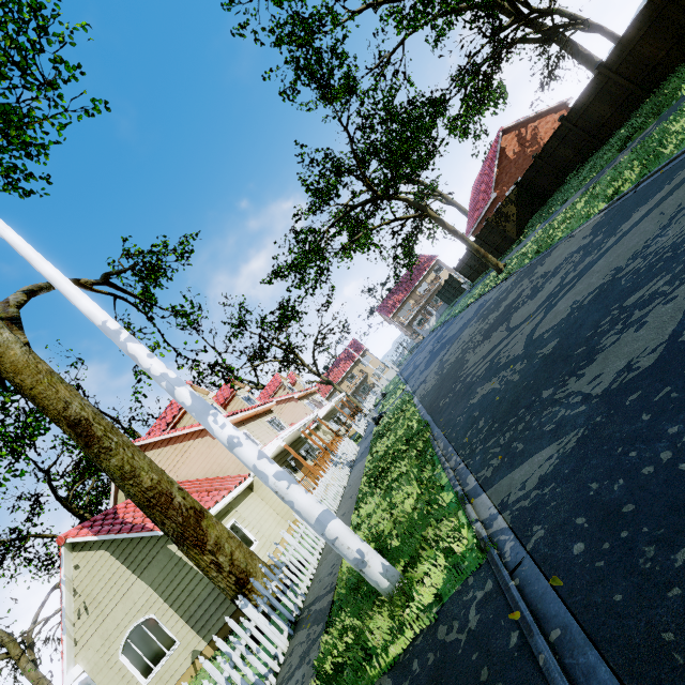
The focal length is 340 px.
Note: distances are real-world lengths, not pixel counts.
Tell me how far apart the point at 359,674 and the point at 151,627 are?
12687 millimetres

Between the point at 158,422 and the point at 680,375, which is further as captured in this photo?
the point at 158,422

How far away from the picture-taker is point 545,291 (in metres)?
7.86

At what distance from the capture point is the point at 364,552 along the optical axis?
392 cm

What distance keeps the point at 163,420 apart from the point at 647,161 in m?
21.2

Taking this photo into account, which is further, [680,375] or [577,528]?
[680,375]

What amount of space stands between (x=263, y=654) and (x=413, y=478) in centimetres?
359

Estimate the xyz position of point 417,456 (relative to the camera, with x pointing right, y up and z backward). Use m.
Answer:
(1.58, -2.39, -7.17)

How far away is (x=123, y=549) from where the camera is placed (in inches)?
472

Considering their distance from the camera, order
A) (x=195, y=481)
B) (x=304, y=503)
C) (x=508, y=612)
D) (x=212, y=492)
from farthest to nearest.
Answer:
(x=195, y=481) → (x=212, y=492) → (x=304, y=503) → (x=508, y=612)

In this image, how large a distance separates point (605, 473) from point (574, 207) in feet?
40.9

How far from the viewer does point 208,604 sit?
1144 cm

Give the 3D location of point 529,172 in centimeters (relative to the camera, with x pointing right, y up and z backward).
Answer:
(1155, 1049, -2119)

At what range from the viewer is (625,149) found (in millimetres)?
11250

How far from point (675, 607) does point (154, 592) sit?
1484 cm

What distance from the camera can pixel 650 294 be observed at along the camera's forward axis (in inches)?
148

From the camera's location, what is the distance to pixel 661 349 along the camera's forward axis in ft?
9.71

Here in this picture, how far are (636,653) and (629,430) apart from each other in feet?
4.98

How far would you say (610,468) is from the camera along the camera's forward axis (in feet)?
8.30

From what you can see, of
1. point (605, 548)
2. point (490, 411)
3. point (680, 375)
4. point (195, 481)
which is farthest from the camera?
point (195, 481)

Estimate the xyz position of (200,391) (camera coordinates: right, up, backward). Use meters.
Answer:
(-8.05, -2.77, -19.45)

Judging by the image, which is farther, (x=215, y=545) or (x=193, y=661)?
(x=193, y=661)

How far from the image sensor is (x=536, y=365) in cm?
519
